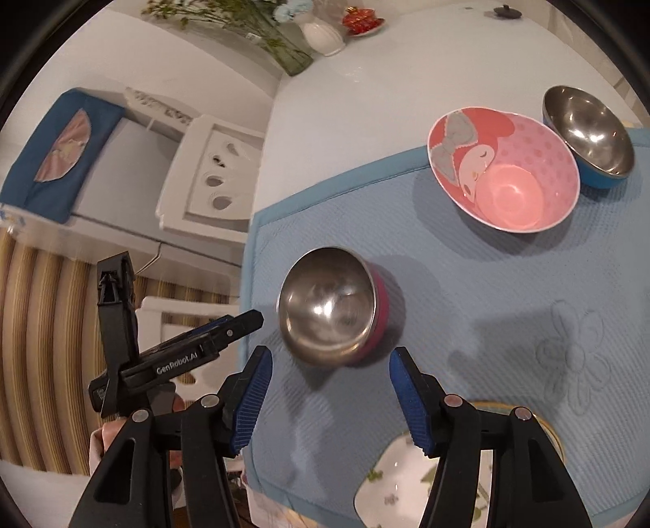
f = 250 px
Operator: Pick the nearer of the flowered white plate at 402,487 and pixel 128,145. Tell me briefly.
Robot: It's the flowered white plate at 402,487.
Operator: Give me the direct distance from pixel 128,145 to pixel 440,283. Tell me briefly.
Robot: That's roughly 951 mm.
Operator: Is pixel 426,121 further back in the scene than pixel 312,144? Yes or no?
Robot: no
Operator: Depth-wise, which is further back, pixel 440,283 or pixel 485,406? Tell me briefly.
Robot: The farther one is pixel 440,283.
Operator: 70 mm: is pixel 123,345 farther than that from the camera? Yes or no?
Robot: yes
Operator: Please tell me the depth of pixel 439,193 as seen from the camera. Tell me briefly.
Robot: It's roughly 222 mm from the lens.
